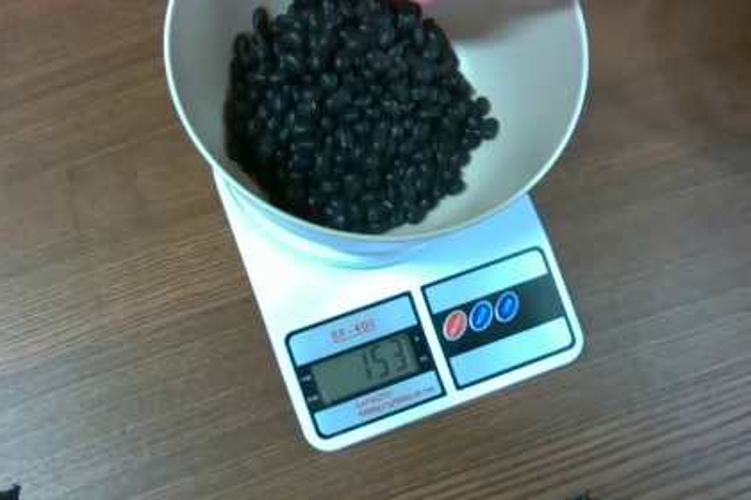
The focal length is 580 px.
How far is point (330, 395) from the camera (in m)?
0.287
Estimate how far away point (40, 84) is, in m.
0.332
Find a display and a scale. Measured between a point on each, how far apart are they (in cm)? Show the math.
Display: at (350, 374), depth ≈ 28.8 cm
Scale: at (409, 331), depth ≈ 29.1 cm
Offset across the image ≈ 3.6 cm
Depth offset = 29.1 - 28.8 = 0.3 cm
Straight-line distance = √(offset across the image² + depth offset²) = √(3.6² + 0.3²) = 3.6 cm
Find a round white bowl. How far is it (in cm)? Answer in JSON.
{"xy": [516, 36], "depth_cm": 26.4}
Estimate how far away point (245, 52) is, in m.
0.273
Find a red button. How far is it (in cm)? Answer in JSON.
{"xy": [457, 320], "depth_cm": 29.3}
